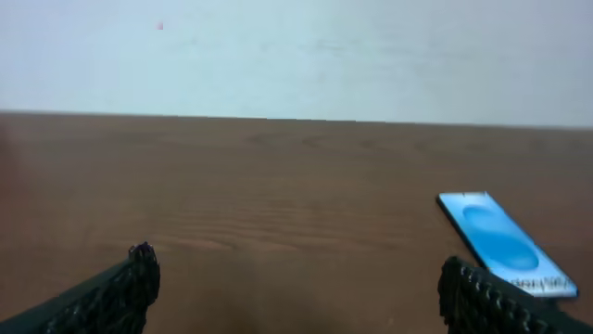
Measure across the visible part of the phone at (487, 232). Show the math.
Actual size ≈ 14.8 cm
Opposite edges: (450, 193), (550, 297)
Apparent size = √((550 − 450)² + (297 − 193)²) = 144 px
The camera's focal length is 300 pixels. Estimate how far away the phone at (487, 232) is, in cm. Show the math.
Depth = focal length × actual size / apparent size = 300 × 14.8 / 144 = 30.8 cm
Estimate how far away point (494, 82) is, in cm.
60.0
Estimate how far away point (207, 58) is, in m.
0.546
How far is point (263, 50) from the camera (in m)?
0.544
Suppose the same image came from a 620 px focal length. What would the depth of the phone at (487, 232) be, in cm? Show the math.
Depth = focal length × actual size / apparent size = 620 × 14.8 / 144 = 63.7 cm
